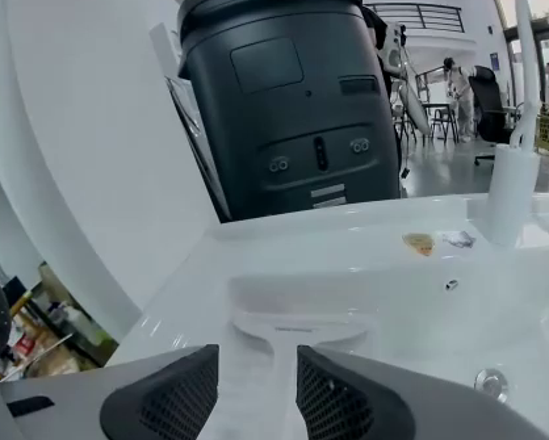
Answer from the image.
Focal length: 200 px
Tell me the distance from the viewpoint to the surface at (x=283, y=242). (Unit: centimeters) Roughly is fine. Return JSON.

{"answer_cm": 28}

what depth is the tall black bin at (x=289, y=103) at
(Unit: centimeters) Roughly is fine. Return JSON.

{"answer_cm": 47}

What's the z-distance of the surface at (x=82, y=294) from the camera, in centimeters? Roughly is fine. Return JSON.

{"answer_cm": 21}

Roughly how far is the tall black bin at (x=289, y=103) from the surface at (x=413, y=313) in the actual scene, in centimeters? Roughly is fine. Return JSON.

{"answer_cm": 49}

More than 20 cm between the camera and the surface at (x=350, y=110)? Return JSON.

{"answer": true}

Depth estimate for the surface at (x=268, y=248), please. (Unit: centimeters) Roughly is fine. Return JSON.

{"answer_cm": 28}

